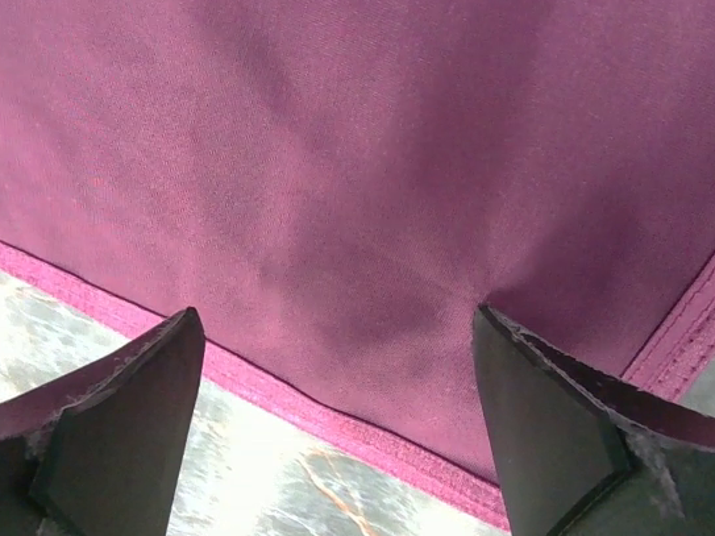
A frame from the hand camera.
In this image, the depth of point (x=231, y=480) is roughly 21.1 cm.
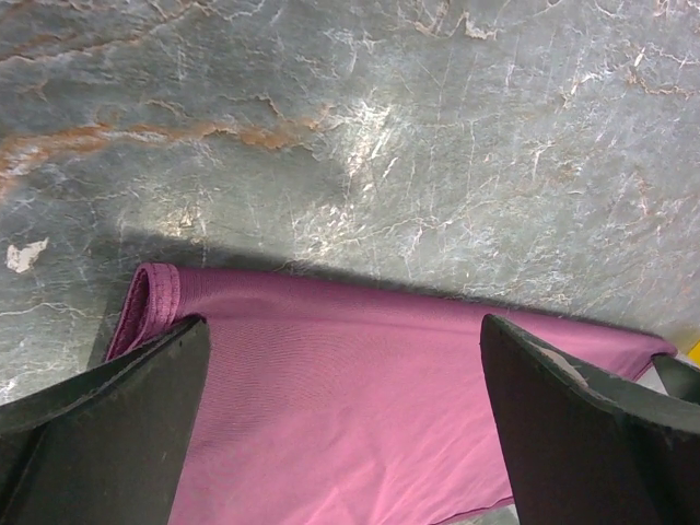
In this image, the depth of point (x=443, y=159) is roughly 16.1 cm.
